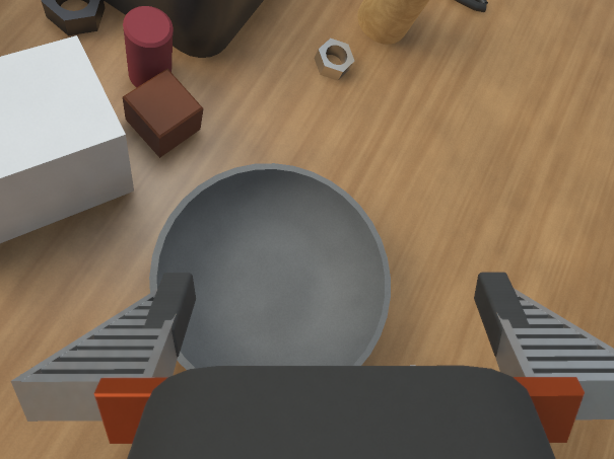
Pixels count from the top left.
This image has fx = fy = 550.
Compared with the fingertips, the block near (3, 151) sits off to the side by 118 millimetres left.
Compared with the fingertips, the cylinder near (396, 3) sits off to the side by 37 millimetres right.
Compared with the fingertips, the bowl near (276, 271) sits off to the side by 28 millimetres left.
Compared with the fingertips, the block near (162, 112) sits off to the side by 80 millimetres left.
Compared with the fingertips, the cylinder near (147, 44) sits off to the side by 83 millimetres left.
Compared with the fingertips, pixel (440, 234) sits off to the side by 63 millimetres right.
